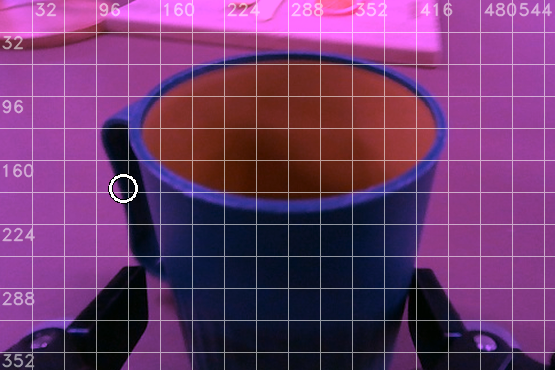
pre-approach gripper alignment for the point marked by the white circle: Left 5.3 centimetres, up 4.1 centimetres.
